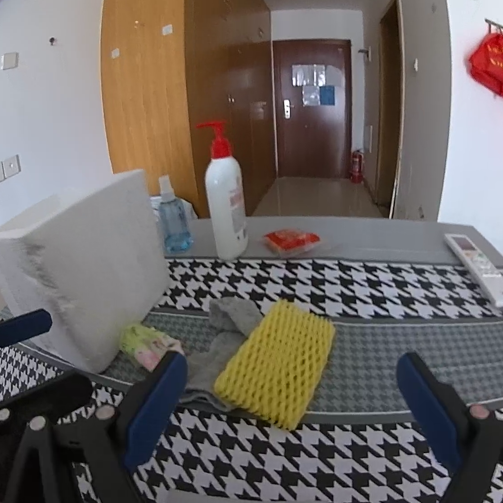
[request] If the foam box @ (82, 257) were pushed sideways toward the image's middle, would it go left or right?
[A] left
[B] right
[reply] B
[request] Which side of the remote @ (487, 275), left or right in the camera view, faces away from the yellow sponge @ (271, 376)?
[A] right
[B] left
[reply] A
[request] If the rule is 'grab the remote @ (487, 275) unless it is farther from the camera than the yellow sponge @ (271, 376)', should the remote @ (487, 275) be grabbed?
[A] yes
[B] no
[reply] B
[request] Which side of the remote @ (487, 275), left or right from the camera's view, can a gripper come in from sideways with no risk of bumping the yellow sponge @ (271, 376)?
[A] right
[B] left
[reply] A
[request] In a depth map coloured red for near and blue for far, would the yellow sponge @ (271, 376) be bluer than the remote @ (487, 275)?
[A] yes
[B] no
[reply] B
